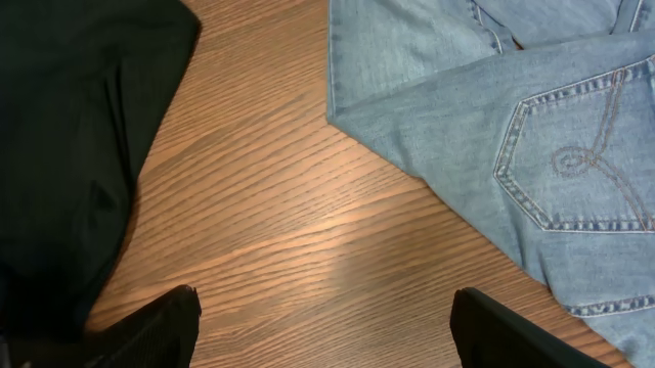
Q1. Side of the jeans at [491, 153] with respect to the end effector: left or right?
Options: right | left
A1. right

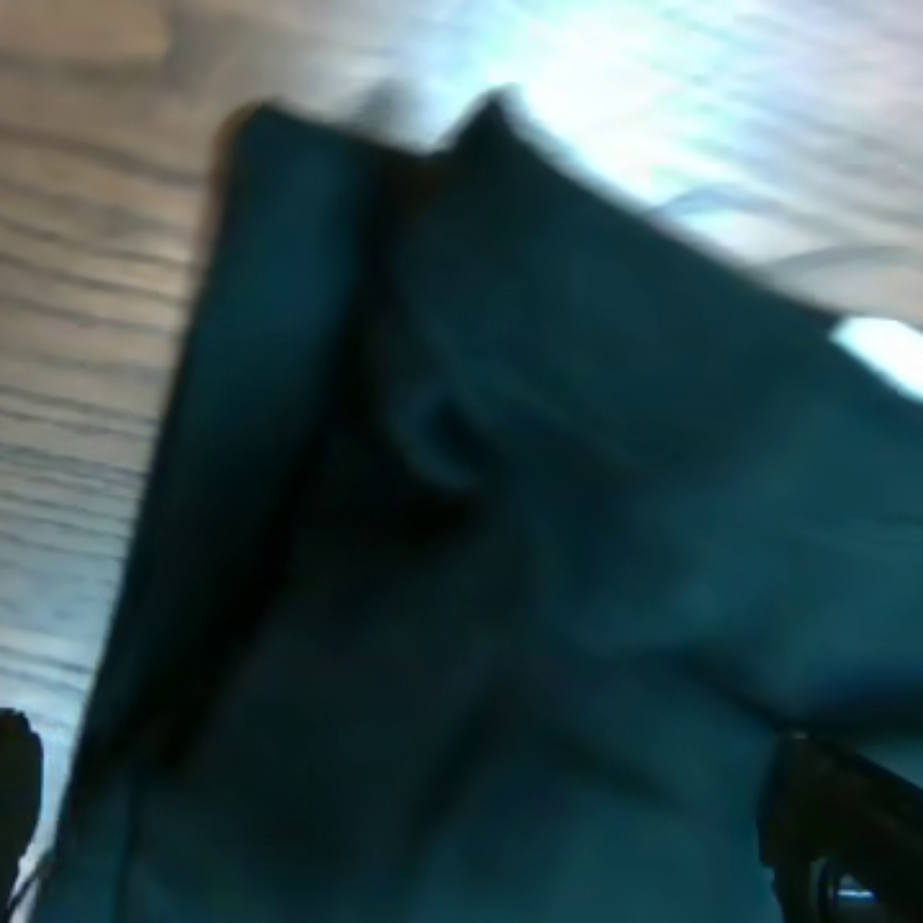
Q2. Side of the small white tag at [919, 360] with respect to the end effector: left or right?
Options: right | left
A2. right

